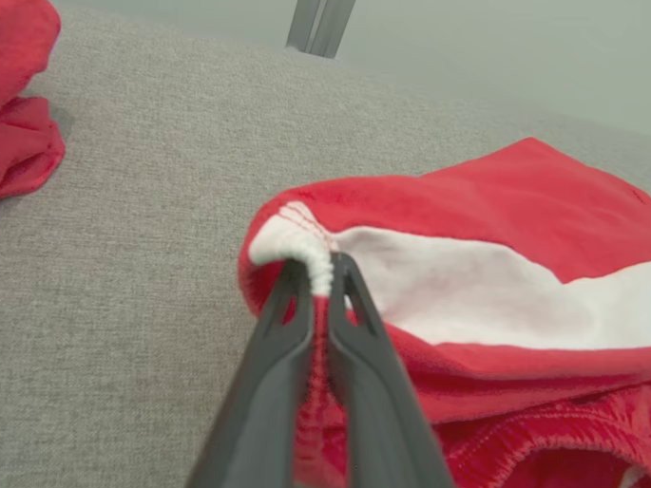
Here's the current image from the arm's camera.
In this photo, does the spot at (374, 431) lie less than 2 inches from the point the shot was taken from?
no
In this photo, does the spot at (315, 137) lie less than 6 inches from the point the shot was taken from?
no
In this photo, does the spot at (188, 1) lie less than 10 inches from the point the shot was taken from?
no
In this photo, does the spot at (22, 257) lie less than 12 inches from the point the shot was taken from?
yes
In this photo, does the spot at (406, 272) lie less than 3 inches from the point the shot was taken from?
no
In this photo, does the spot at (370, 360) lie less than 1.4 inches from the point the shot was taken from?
no
